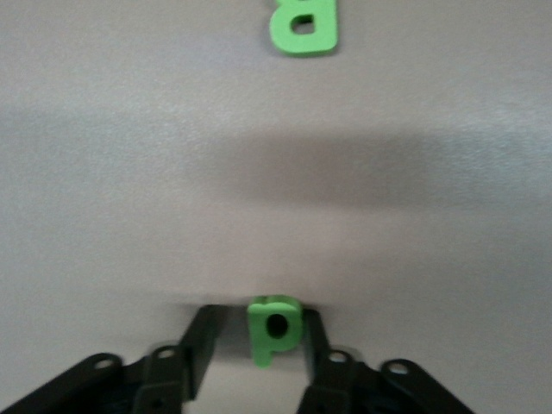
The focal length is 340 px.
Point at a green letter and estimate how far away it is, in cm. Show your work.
Position in the image: (291, 13)
Edge pixels: (270, 28), (336, 28)
Apparent size = 336 - 270 = 66 px
Physical size: about 2.4 cm
Distance from the camera = focal length * physical size / apparent size = 340 * 2.4 / 66 = 12.4 cm
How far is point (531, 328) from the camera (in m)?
0.14
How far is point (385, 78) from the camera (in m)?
0.13
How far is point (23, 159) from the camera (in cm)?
14.0
